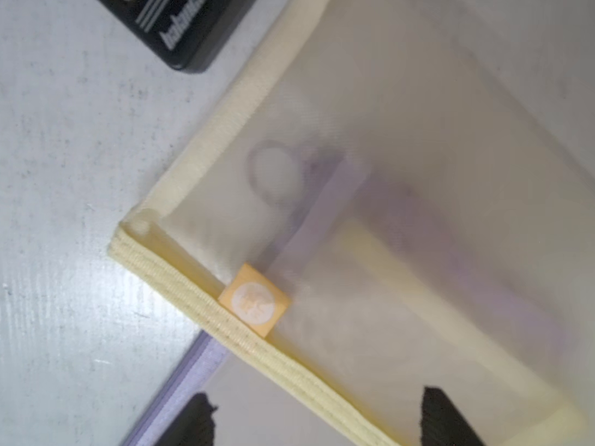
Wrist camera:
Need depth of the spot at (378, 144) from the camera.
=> Roughly 12.7 cm.
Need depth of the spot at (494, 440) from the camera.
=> Roughly 15.9 cm.
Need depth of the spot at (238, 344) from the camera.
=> Roughly 15.0 cm.
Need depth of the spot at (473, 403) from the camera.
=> Roughly 15.5 cm.
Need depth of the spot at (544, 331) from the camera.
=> Roughly 14.2 cm.
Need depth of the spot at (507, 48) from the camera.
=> Roughly 11.6 cm.
